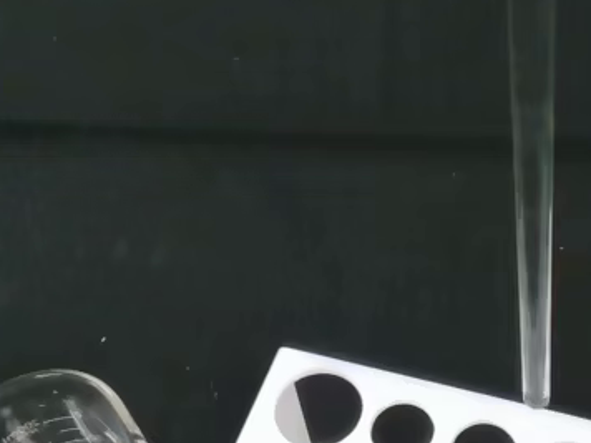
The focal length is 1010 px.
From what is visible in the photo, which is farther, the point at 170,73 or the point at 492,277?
the point at 170,73

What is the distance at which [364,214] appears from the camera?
0.53m

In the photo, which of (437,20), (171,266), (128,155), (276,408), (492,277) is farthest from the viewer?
(437,20)

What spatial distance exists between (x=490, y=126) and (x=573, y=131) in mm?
46

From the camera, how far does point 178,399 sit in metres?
0.48

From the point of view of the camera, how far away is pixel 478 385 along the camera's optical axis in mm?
457

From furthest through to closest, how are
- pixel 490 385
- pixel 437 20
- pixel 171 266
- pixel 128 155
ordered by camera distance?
pixel 437 20
pixel 128 155
pixel 171 266
pixel 490 385

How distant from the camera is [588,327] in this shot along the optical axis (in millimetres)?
468

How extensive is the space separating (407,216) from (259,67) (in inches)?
6.06

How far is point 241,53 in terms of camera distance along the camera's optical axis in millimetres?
632

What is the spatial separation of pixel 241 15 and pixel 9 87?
149mm

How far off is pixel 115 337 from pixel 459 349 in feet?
0.55

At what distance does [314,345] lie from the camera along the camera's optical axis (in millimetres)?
484

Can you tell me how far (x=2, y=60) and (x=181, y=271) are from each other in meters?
0.22

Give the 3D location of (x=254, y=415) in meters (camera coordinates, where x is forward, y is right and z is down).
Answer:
(0.362, -0.014, 0.068)

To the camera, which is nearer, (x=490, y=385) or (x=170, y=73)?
(x=490, y=385)

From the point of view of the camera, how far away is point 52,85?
63.6 centimetres

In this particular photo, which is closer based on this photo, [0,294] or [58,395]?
[58,395]

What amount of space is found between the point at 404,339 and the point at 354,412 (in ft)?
0.38

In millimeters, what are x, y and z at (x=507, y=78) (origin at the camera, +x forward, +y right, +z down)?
(585, 124, -84)

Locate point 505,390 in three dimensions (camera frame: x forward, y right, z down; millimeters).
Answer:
(454, 95, 77)

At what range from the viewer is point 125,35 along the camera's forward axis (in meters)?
0.66

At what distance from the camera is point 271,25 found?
0.65 meters
